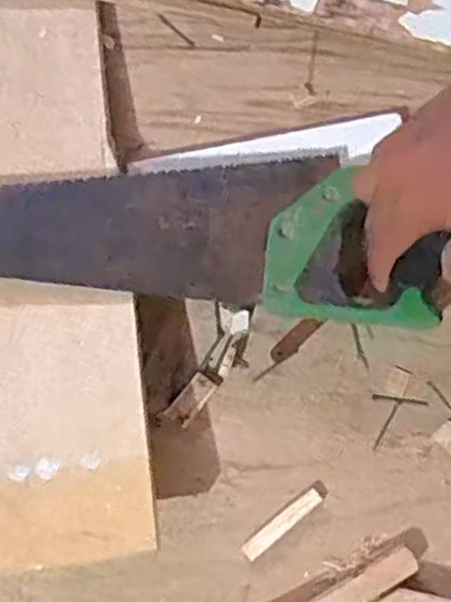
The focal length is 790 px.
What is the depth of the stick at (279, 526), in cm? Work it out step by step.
Edges: (244, 556), (324, 485)
True size ≈ 7.3 cm
Size in the image = sqrt((324 - 244)^2 + (556 - 485)^2) = 107 px
Depth = focal length * true size / size in the image = 790 * 7.3 / 107 = 53.9 cm
